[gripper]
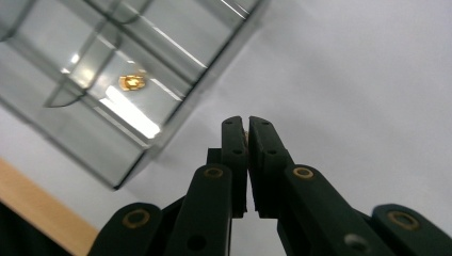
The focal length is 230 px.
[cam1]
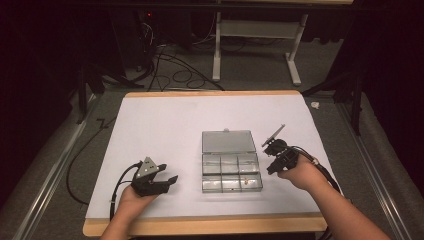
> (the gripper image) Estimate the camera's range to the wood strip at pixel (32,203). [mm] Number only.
178
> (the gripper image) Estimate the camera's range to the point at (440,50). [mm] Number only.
137
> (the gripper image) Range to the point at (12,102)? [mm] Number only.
150
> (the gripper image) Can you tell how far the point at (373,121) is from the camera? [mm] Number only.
143
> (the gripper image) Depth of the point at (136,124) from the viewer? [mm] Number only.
148
